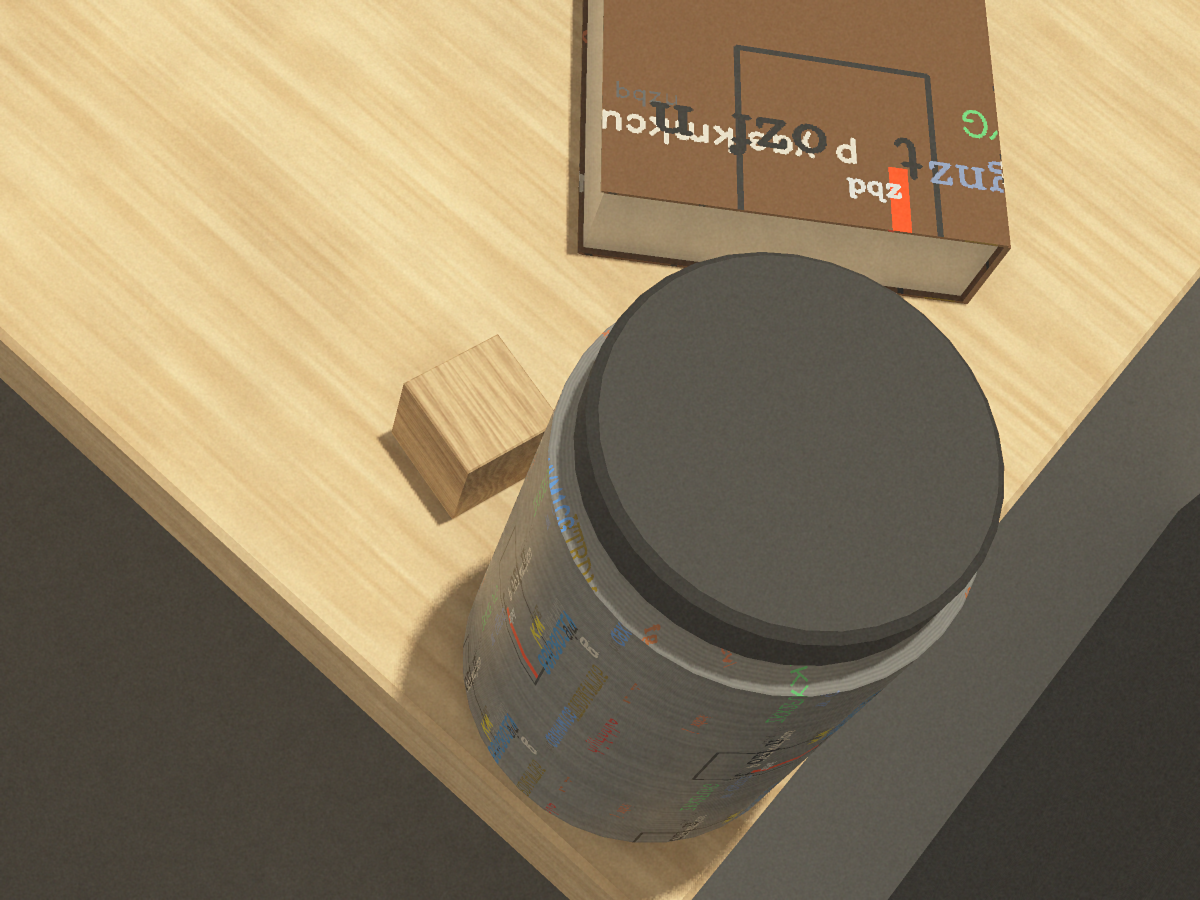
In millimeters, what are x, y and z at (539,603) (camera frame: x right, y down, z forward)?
(-12, 31, 364)

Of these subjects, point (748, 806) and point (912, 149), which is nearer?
point (748, 806)

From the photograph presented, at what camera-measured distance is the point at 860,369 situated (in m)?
0.346

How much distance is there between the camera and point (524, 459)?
1.515 feet

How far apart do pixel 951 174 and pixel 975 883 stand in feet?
2.400

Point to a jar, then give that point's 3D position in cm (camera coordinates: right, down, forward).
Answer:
(728, 543), at (2.3, 1.7, 32.4)

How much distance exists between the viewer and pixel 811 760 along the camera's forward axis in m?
1.418

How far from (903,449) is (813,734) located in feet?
0.217

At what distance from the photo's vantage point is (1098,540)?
1565 millimetres

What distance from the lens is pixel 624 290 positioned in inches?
20.06

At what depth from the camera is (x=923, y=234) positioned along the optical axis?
50.0cm

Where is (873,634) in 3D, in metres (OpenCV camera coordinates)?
(0.049, 0.033, 0.323)

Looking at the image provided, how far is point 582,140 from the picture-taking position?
0.528 metres

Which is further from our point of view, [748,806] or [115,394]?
[115,394]

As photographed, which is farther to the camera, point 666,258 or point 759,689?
point 666,258

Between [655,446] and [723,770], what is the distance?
86mm

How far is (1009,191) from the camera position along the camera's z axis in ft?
1.823

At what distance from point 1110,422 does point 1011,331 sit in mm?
1142
